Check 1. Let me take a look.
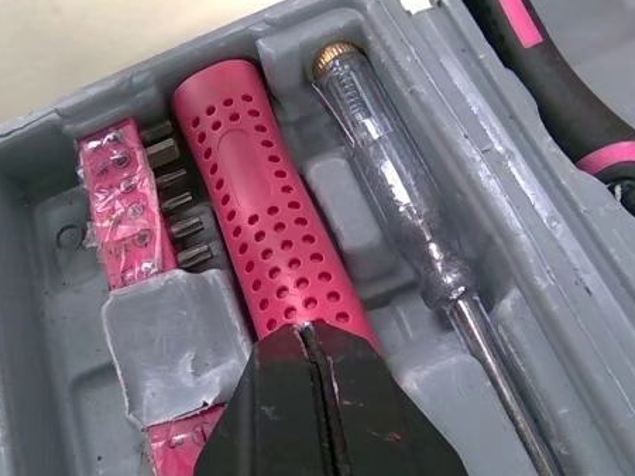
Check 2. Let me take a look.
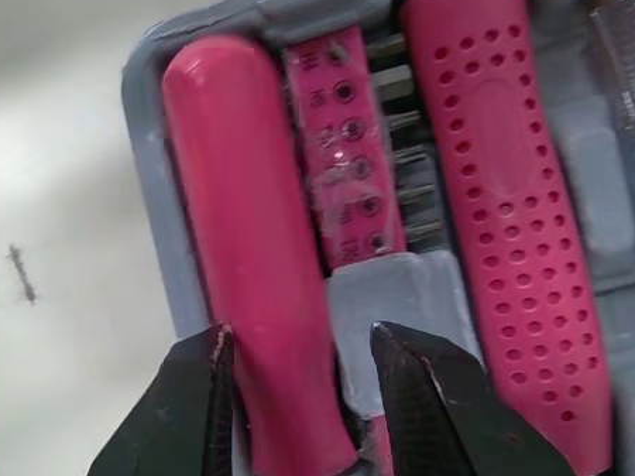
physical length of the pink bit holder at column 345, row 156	4.7 centimetres
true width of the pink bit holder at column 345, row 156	1.7 centimetres
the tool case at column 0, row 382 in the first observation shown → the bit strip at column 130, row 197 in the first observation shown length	5.0 centimetres
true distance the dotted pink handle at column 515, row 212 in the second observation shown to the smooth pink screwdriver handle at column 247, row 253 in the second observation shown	5.5 centimetres
